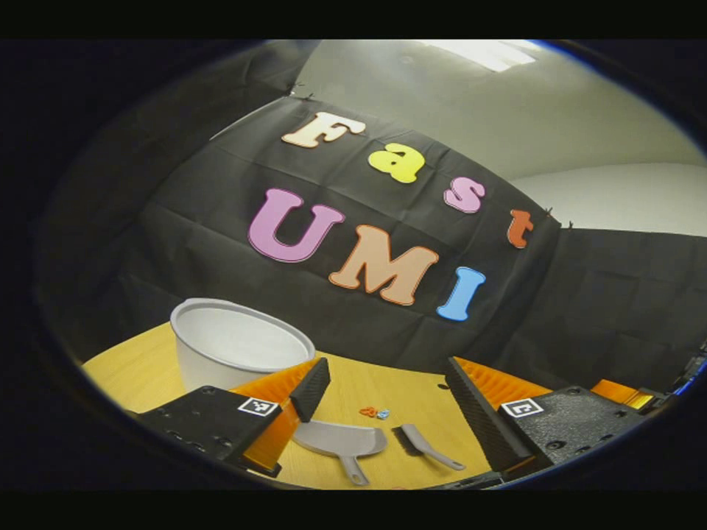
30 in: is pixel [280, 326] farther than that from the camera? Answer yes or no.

No

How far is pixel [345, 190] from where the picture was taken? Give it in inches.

Approximately 28.7 in

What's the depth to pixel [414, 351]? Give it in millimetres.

Approximately 762 mm

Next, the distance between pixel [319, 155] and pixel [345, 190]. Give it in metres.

Approximately 0.181 m

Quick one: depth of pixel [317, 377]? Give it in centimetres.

Approximately 11.9 cm

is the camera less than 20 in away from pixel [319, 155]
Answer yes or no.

No

